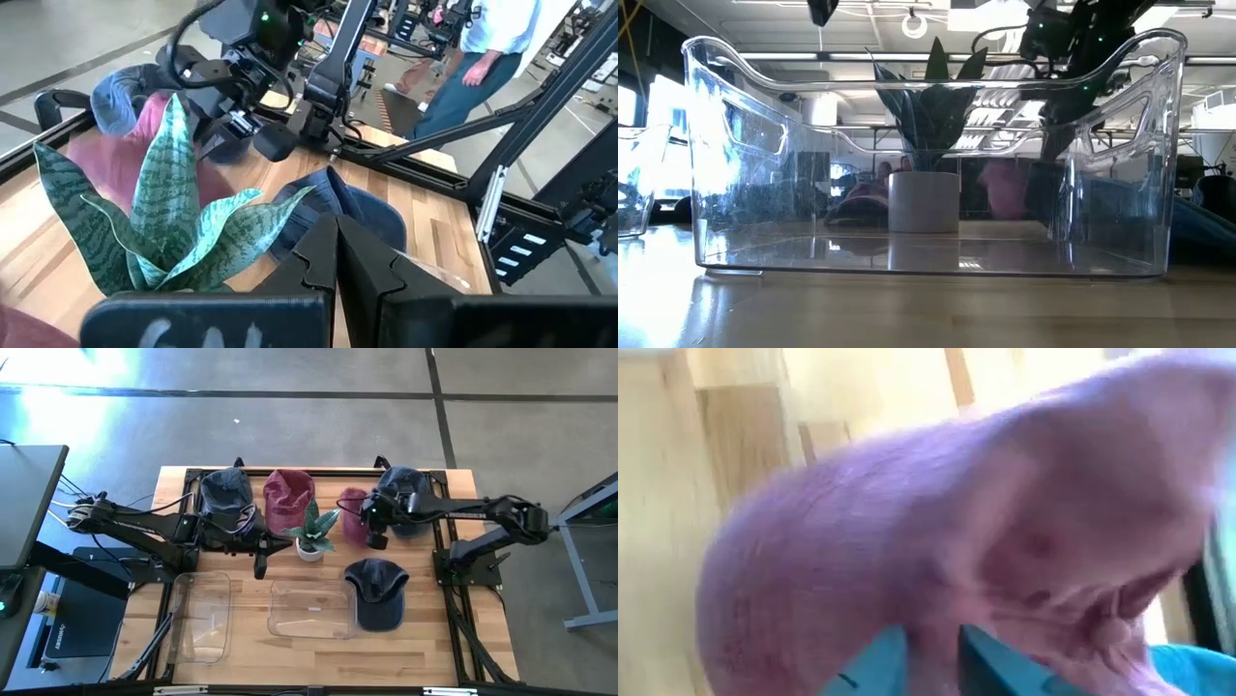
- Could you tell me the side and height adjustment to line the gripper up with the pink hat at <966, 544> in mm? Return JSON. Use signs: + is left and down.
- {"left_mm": -7, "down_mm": -27}
